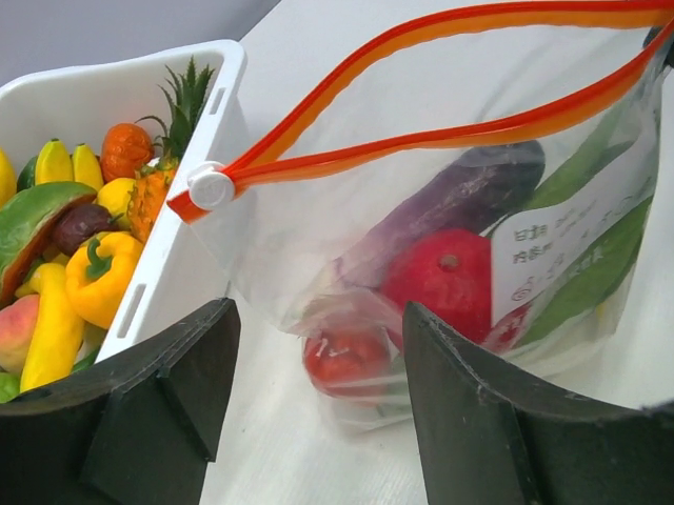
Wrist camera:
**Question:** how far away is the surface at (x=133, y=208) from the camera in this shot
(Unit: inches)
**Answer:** about 16.6 inches

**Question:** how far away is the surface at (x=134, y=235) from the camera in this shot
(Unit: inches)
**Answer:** about 16.8 inches

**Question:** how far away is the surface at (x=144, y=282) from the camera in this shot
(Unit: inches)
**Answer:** about 11.5 inches

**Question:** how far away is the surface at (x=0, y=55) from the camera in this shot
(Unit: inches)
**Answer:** about 20.7 inches

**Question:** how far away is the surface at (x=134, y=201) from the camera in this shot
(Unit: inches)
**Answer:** about 16.7 inches

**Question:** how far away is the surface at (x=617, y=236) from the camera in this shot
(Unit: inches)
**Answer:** about 8.6 inches

